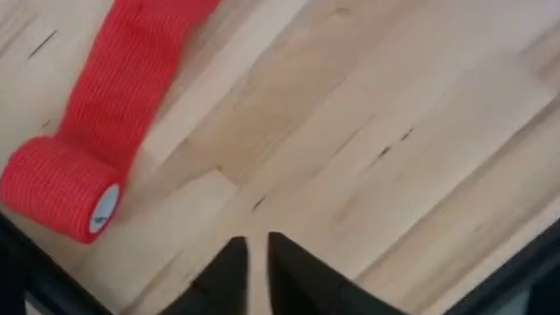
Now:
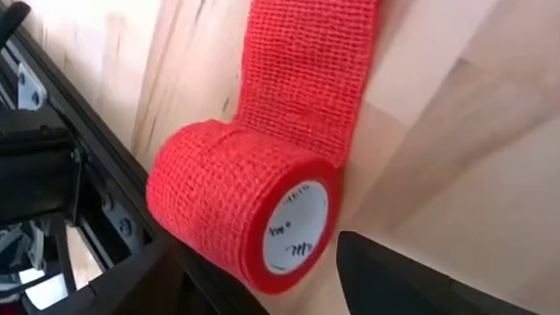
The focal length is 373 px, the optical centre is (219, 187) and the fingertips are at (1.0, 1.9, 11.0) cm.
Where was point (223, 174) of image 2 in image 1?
[71, 176]
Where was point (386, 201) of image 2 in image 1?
[145, 199]
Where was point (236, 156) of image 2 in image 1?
[79, 166]
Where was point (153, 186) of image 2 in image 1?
[9, 176]
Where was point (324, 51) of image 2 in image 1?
[121, 114]
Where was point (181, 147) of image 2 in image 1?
[36, 154]
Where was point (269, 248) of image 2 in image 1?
[92, 219]
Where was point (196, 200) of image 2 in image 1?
[52, 189]
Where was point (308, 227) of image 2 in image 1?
[106, 208]
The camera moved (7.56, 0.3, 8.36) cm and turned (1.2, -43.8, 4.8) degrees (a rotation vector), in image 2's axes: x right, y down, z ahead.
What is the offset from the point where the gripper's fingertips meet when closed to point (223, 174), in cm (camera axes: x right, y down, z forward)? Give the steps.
Same point in image 1: (71, 176)
Lens distortion: small
Corrected for the turn = (71, 176) rotated by (-1.2, 43.8, -4.8) degrees = (370, 184)
Disparity in x = 370 - 223 = 147 px
Pixels from centre = 370 - 219 = 151 px
Depth = (focal length × move right - pixels from centre × move ahead) / disparity = (373 × 7.56 - 151 × 8.36) / 147 = (2819.88 - 1262.36) / 147 = 1557.52 / 147 = 10.6 cm
Right of the camera = (x - centre x) × depth / focal length = (223 - 219) × 10.6 / 373 = 0.1 cm
Down from the camera = (y - centre y) × depth / focal length = (174 - 187) × 10.6 / 373 = -0.4 cm
Offset = (right, down, depth) - fingertips = (0.1, -0.4, 10.6) - (1.0, 1.9, 11.0) = (-0.9, -2.3, -0.4) cm
Between the fingers? no
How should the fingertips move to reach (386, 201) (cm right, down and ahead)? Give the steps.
Same point in image 1: (145, 199)
Lens distortion: small
Corrected for the turn = (145, 199) rotated by (-1.2, 43.8, -4.8) degrees = (459, 203)
Disparity in x = 459 - 386 = 73 px
Pixels from centre = 459 - 219 = 240 px
Depth = (focal length × move right - pixels from centre × move ahead) / disparity = (373 × 7.56 - 240 × 8.36) / 73 = (2819.88 - 2006.4) / 73 = 813.48 / 73 = 11.1 cm
Right of the camera = (x - centre x) × depth / focal length = (386 - 219) × 11.1 / 373 = 5.0 cm
Down from the camera = (y - centre y) × depth / focal length = (201 - 187) × 11.1 / 373 = 0.4 cm
Offset = (right, down, depth) - fingertips = (5.0, 0.4, 11.1) - (1.0, 1.9, 11.0) = (4.0, -1.5, 0.1) cm
Between the fingers? maybe
